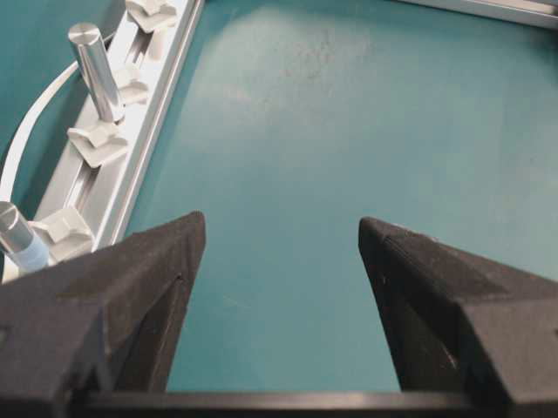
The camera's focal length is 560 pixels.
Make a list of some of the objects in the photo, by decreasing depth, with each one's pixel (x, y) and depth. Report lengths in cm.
1. beige plastic clip: [132, 90]; 25.5 cm
2. beige plastic clip: [100, 144]; 23.9 cm
3. aluminum rail: [104, 195]; 23.4 cm
4. beige plastic clip: [66, 234]; 21.8 cm
5. silver metal cylinder: [86, 40]; 20.6 cm

